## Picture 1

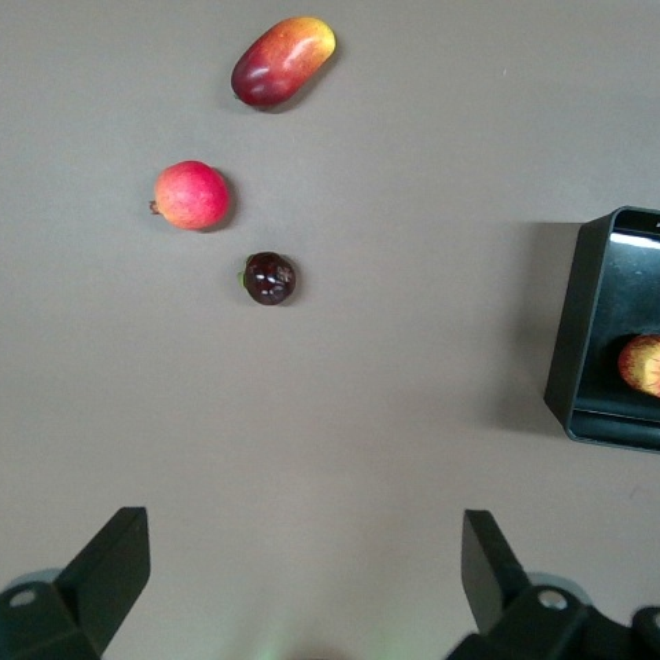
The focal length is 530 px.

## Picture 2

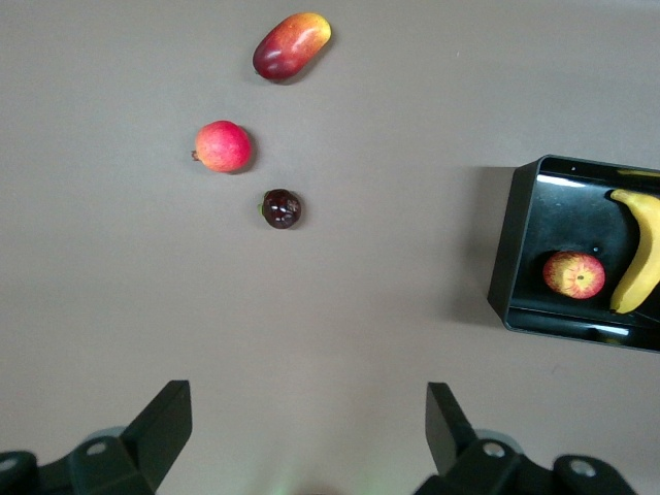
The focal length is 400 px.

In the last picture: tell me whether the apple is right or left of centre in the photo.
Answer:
right
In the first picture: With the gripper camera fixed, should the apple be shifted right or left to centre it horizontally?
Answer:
left
